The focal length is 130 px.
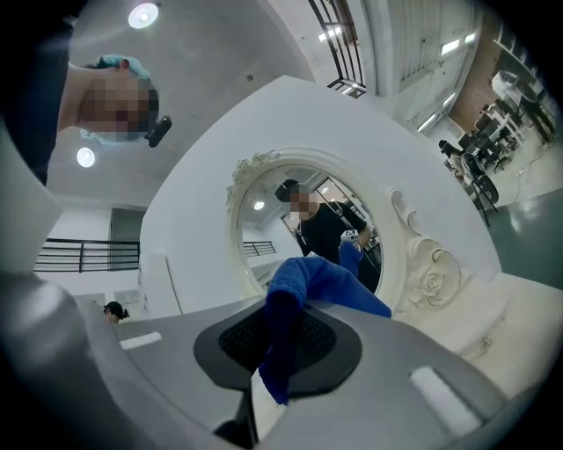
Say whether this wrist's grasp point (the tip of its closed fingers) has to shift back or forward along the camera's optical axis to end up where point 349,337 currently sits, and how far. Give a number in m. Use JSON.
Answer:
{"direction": "back", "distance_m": 0.061}

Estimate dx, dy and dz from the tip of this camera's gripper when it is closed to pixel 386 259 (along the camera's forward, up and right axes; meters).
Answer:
(0.156, -0.020, 0.251)

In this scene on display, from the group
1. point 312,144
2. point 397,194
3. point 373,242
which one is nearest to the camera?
point 397,194

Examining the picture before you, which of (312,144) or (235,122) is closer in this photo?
(312,144)

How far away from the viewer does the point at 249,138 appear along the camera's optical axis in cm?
53.3

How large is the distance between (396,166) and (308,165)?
0.25 metres

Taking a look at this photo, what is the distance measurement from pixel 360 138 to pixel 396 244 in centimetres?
31.0

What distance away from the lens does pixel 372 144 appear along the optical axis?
0.30 meters

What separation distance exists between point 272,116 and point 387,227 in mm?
615

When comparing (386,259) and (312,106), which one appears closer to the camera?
(386,259)

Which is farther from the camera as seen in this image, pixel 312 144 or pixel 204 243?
pixel 204 243

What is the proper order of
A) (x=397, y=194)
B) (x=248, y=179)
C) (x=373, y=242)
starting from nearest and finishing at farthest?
(x=397, y=194) < (x=373, y=242) < (x=248, y=179)

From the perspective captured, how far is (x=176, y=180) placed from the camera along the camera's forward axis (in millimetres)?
980

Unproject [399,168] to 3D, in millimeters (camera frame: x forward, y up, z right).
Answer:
(260, 155, 301)

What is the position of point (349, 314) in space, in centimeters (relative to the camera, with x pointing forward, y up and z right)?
(6.6, -5.1, 4.0)

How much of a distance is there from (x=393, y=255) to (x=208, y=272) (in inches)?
28.61

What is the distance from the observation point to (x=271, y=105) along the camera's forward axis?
1.652 feet

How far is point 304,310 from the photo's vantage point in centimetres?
7.7

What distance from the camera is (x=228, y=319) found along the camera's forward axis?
6.0 centimetres

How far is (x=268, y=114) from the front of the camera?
498 millimetres

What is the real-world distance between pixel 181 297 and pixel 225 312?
1140 mm

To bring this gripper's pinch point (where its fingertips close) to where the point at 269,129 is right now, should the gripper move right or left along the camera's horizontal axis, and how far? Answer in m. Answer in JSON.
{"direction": "left", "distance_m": 0.047}

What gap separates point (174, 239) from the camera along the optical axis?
869mm

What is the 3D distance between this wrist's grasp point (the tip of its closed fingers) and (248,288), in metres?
0.39

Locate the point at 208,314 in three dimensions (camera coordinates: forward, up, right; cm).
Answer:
(6.2, -4.9, -4.2)

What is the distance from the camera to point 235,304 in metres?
0.08

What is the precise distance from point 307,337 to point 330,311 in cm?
2.2
